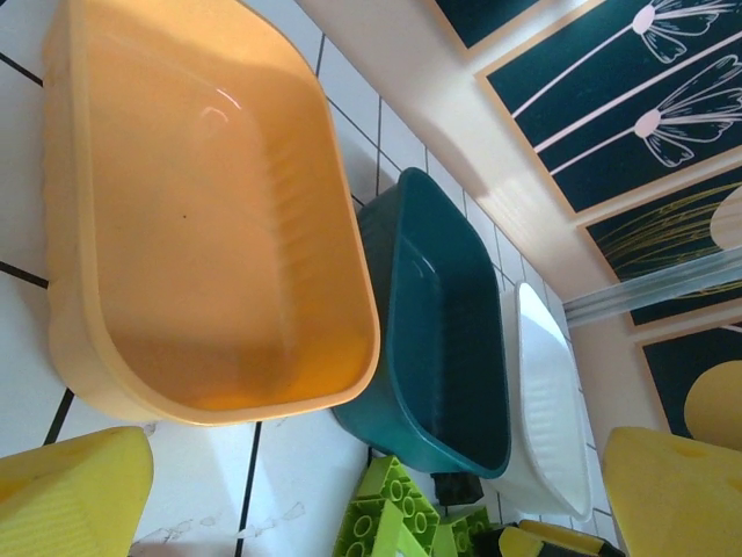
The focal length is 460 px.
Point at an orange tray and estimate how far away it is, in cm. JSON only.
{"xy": [212, 298], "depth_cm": 26.2}
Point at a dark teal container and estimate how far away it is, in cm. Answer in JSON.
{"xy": [431, 409], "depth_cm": 40.2}
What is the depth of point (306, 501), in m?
0.27
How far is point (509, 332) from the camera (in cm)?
47.5
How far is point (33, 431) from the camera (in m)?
0.18
